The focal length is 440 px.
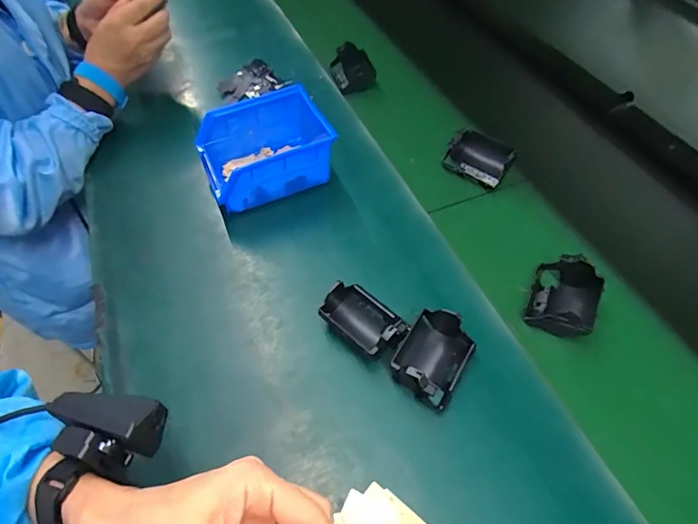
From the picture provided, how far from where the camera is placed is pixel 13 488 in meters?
0.238

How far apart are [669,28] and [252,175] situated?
0.845 metres

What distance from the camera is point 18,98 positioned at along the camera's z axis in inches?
19.59

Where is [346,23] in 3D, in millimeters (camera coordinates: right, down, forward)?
(-8, -520, 966)

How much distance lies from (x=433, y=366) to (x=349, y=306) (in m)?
0.092

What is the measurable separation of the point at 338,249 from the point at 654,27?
803mm

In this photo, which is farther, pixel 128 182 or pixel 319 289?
pixel 128 182

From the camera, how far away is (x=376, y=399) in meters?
0.376

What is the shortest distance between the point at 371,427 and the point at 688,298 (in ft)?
1.541

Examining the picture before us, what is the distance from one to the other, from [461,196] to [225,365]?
32.4 cm

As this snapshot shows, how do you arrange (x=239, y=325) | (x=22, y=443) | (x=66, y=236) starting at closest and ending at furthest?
(x=22, y=443), (x=239, y=325), (x=66, y=236)

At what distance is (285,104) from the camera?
50.9 cm

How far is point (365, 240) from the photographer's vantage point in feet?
1.583

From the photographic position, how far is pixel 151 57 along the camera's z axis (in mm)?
541

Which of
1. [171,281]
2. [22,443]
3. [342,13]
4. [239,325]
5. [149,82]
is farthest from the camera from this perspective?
[342,13]

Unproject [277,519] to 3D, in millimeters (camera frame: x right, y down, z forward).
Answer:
(-37, 133, 225)

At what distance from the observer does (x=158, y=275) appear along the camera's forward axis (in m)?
0.457

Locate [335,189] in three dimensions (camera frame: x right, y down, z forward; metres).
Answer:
(-0.017, -0.082, 0.507)

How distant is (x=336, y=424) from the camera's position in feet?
1.187

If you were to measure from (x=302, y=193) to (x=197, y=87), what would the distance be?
1.000 ft

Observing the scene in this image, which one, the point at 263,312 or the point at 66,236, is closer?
the point at 263,312

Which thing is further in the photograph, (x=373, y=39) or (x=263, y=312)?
(x=373, y=39)

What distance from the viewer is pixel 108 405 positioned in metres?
0.262
